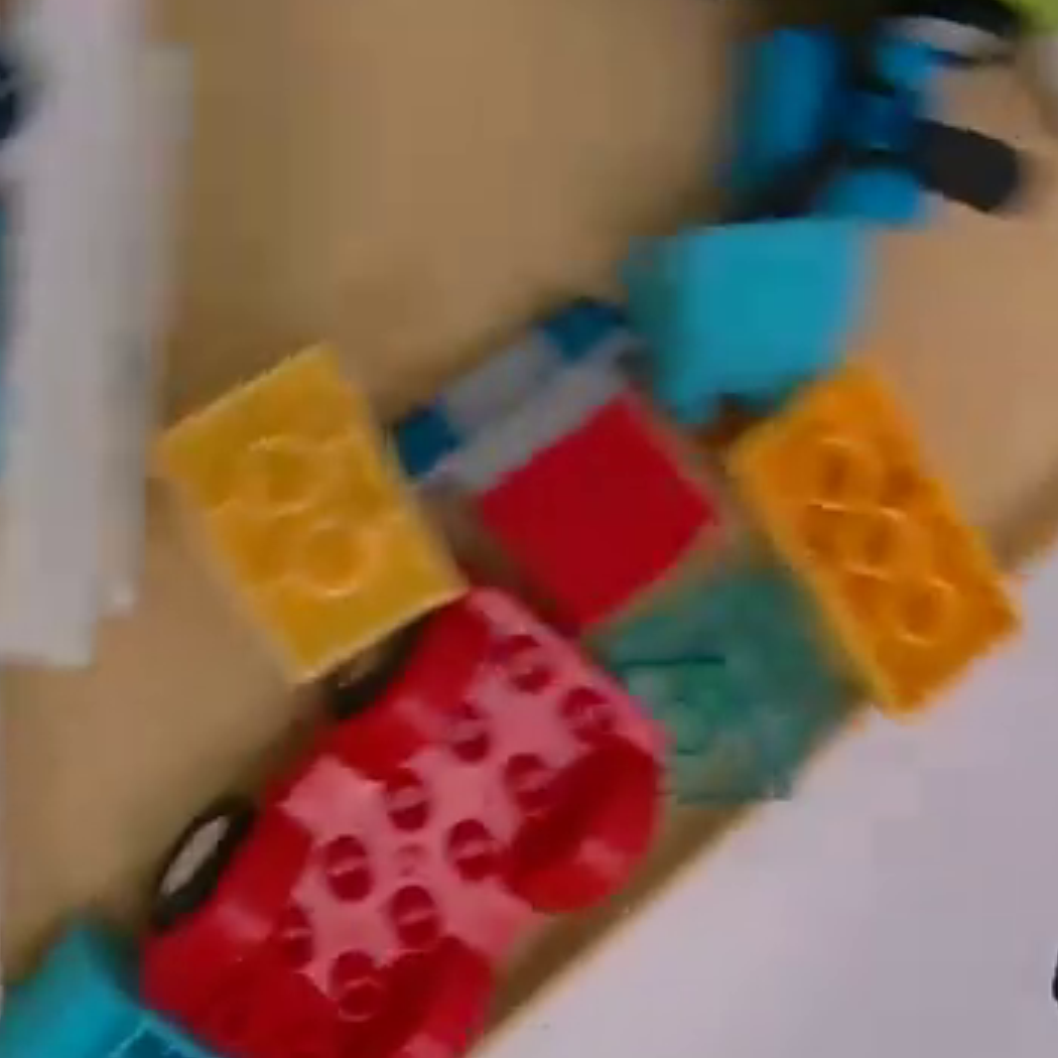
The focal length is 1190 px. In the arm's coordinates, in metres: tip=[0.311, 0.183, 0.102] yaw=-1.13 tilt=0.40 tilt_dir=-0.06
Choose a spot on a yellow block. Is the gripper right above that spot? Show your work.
Yellow block: pixel (309, 509)
Going straight down, the gripper lands at: (340, 673)
Gap right in the image ≈ -0.005 m
Gap up in the image ≈ 0.028 m
Image right, in the arm's axes = (cos(yaw), sin(yaw)) = (cos(-1.13), sin(-1.13)) = (0.427, -0.904)
Image up, in the arm's axes = (-sin(yaw), cos(yaw)) = (0.904, 0.427)
Move = gap right × image right + gap up × image up = -0.005 × (0.427, -0.904) + 0.028 × (0.904, 0.427) = (0.023, 0.016) m
Goal = tip + move = (0.311, 0.183) + (0.023, 0.016) = (0.334, 0.199) m
Length of the move = √(0.023² + 0.016²) = 0.028 m
Lined up (within 0.02 m)? 0.028 ≥ 0.02, so no
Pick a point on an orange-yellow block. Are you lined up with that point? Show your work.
Orange-yellow block: pixel (878, 536)
Going straight down, the gripper lands at: (340, 673)
Gap right in the image ≈ 0.101 m
Gap up in the image ≈ 0.020 m
Image right, in the arm's axes = (cos(yaw), sin(yaw)) = (cos(-1.13), sin(-1.13)) = (0.427, -0.904)
Image up, in the arm's axes = (-sin(yaw), cos(yaw)) = (0.904, 0.427)
Move = gap right × image right + gap up × image up = 0.101 × (0.427, -0.904) + 0.020 × (0.904, 0.427) = (0.061, -0.083) m
Goal = tip + move = (0.311, 0.183) + (0.061, -0.083) = (0.372, 0.100) m
Length of the move = √(0.061² + (-0.083)²) = 0.103 m
Lined up (within 0.02 m)? 0.103 ≥ 0.02, so no
